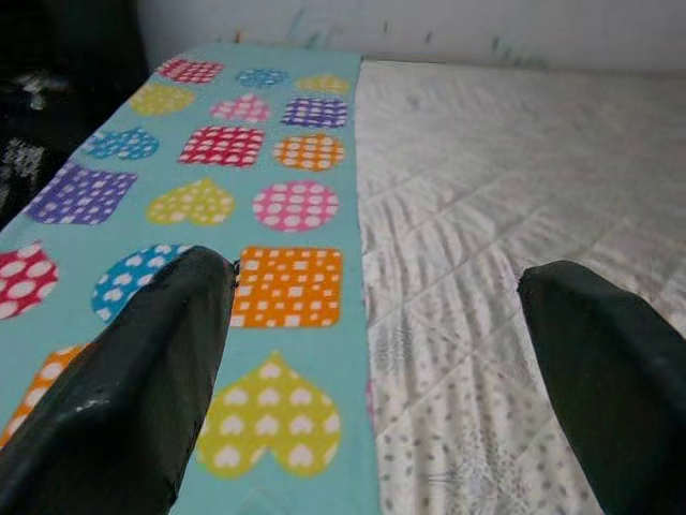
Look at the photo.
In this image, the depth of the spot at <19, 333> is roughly 0.457 m.
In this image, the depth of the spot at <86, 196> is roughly 0.646 m.
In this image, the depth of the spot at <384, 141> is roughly 0.831 m.
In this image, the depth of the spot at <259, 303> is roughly 0.504 m.
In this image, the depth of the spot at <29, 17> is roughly 0.856 m.
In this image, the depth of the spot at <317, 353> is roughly 0.452 m.
